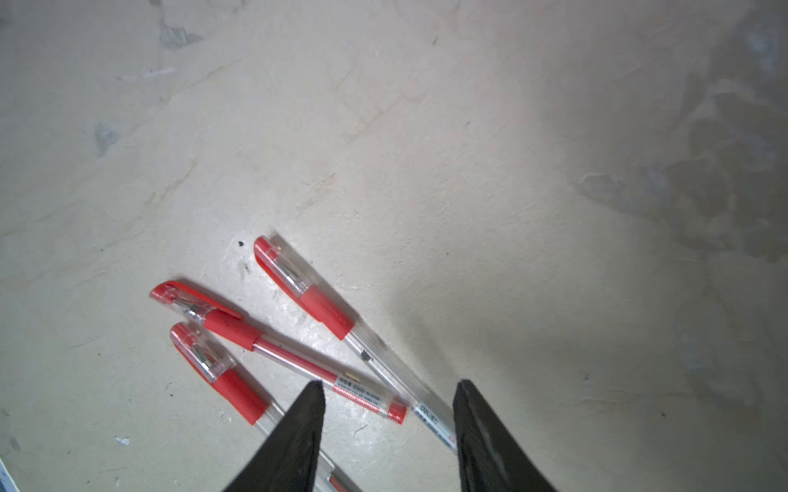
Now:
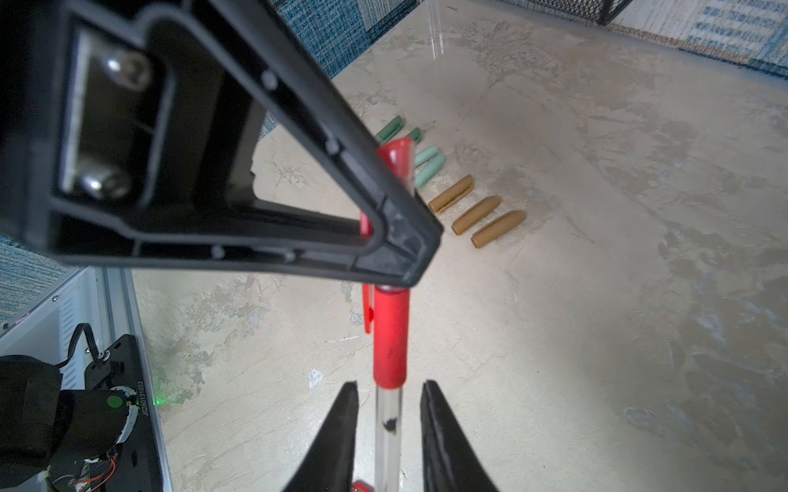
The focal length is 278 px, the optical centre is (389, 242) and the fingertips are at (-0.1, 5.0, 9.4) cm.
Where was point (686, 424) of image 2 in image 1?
[664, 194]
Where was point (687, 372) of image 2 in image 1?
[695, 121]
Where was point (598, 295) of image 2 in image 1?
out of view
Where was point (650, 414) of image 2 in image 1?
[618, 182]
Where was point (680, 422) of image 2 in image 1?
[656, 192]
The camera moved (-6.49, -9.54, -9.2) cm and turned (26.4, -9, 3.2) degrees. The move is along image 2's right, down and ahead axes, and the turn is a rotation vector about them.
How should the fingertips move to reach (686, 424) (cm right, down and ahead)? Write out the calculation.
Match in image 1: (664, 194)
Lens distortion: small, but non-square pixels can throw off triangulation
Depth ≈ 19.8 cm
Right of the camera ≈ 21.2 cm
Down from the camera ≈ 12.2 cm
Offset = (right, down, depth) − fingertips = (21.2, 12.2, 19.8) − (-0.1, 5.0, 9.4) = (21.3, 7.2, 10.4) cm
Would closing now pinch that exact spot? no
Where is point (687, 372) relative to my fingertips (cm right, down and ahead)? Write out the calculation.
Match in image 1: (695, 121)
Lens distortion: small, but non-square pixels can throw off triangulation
Depth ≈ 20.9 cm
Right of the camera ≈ 22.5 cm
Down from the camera ≈ 9.2 cm
Offset = (right, down, depth) − fingertips = (22.5, 9.2, 20.9) − (-0.1, 5.0, 9.4) = (22.6, 4.2, 11.5) cm
Would closing now pinch that exact spot? no
